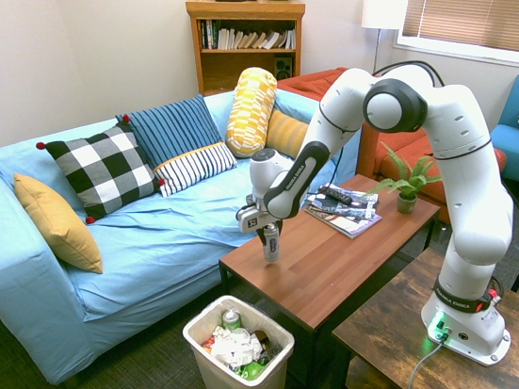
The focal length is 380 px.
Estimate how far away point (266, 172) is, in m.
1.02
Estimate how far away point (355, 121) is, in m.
0.83
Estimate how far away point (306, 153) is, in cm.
87.2
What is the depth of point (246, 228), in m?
1.13
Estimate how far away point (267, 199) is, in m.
0.98
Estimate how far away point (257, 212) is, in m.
1.12
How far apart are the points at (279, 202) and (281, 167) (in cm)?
11.7
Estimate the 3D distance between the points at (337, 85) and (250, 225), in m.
0.50
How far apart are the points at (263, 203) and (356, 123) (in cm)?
38.0
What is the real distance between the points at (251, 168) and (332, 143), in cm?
26.1
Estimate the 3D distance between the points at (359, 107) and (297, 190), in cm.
24.8
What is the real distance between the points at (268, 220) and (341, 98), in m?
0.49
